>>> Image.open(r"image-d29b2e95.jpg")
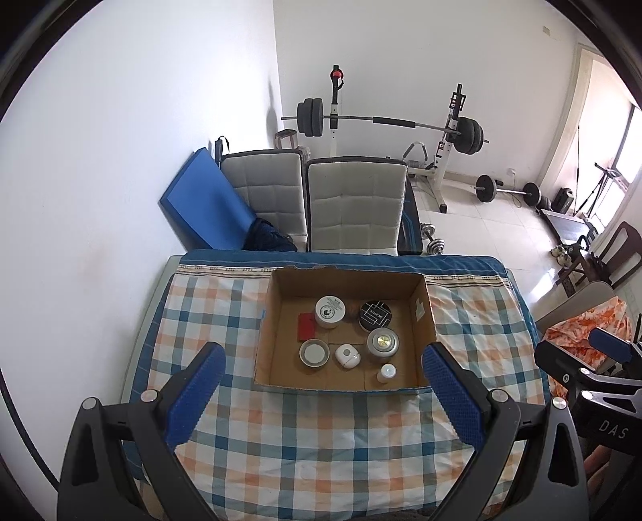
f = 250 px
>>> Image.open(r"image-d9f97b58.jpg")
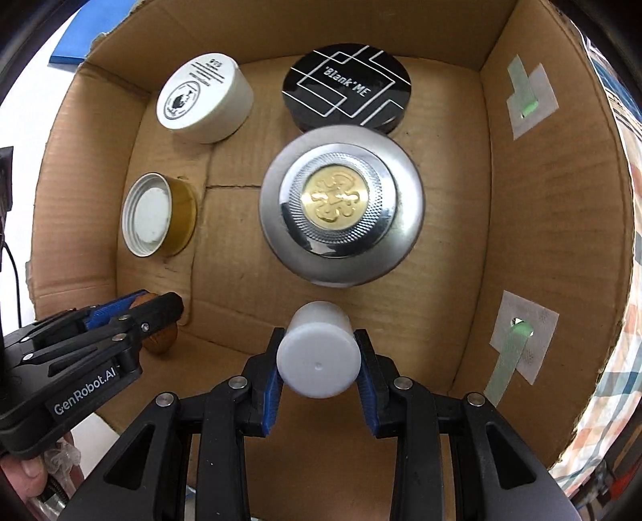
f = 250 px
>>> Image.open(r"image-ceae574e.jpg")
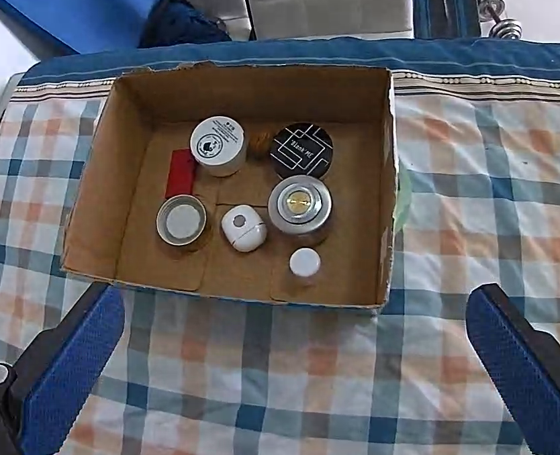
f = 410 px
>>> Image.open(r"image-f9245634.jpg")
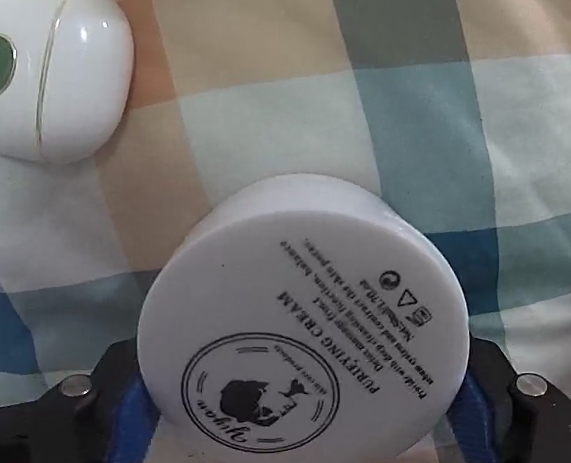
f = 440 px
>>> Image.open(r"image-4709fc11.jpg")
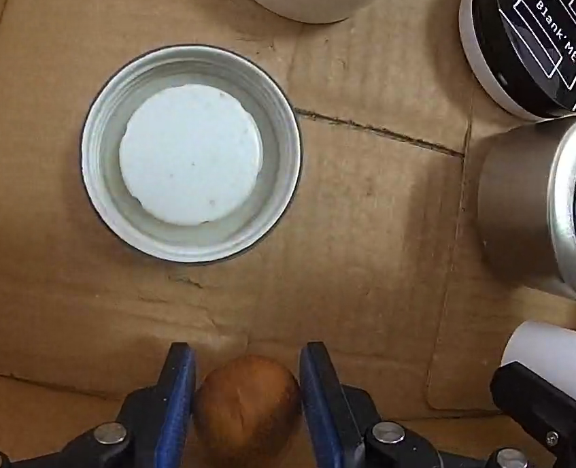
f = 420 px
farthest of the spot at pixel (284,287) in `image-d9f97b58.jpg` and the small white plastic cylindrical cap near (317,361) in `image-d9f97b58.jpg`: The spot at pixel (284,287) in `image-d9f97b58.jpg`.
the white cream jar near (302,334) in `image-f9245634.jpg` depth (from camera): 0.09 metres.
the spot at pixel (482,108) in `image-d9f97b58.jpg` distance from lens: 0.11 metres.
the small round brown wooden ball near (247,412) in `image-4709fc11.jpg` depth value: 0.10 metres.
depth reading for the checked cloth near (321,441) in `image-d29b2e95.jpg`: 0.40 metres.
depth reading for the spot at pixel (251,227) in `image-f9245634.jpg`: 0.08 metres.
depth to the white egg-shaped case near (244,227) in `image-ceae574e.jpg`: 0.47 metres.
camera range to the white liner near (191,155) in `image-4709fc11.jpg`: 0.12 metres.
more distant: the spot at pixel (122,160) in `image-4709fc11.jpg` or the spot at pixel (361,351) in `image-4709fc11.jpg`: The spot at pixel (361,351) in `image-4709fc11.jpg`.
